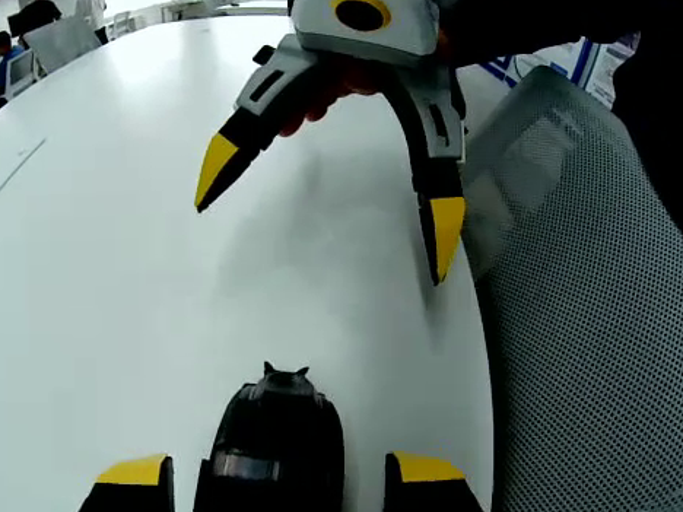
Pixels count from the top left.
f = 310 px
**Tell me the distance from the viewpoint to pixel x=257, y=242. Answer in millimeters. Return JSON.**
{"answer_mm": 232}

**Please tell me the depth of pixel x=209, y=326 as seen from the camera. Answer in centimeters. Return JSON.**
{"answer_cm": 18.3}

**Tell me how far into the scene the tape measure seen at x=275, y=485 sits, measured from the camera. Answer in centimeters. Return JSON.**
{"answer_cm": 6.7}

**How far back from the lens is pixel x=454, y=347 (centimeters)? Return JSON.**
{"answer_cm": 20.4}

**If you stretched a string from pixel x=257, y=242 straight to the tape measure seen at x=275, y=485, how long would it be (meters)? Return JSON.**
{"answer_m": 0.187}

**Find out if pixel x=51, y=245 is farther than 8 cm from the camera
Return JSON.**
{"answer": true}

